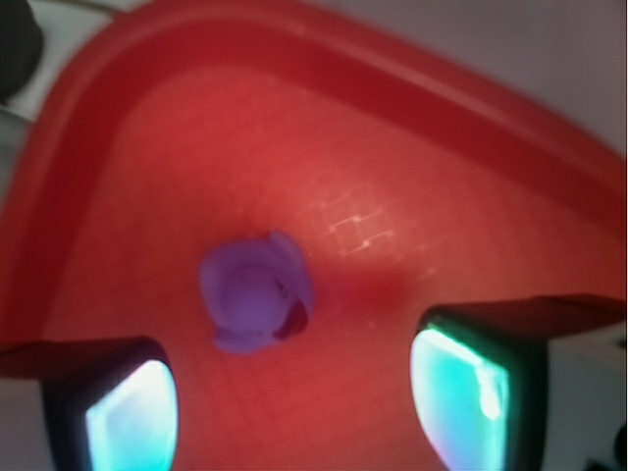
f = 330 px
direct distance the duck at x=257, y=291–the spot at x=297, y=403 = 0.041 m
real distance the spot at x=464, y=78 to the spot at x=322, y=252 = 0.069 m
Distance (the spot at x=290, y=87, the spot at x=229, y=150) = 0.029 m
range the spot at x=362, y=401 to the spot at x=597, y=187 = 0.108 m
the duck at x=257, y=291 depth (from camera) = 0.101 m
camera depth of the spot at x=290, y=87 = 0.105 m
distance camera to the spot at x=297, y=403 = 0.106 m
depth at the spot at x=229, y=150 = 0.104 m
